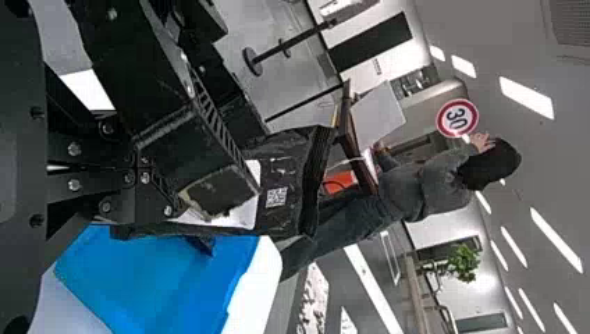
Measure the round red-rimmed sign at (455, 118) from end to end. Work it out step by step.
True size ≈ 42.9 cm
Endpoints: (437, 118), (477, 118)
Size in the image = 477 - 437 = 40 px
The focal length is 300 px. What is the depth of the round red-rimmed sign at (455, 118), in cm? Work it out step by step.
Depth = focal length × true size / size in the image = 300 × 42.9 / 40 = 321.8 cm
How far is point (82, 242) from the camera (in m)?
0.373
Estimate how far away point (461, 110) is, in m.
3.386
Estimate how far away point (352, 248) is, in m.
4.225
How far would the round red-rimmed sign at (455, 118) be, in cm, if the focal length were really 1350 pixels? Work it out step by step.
Depth = focal length × true size / size in the image = 1350 × 42.9 / 40 = 1447.9 cm
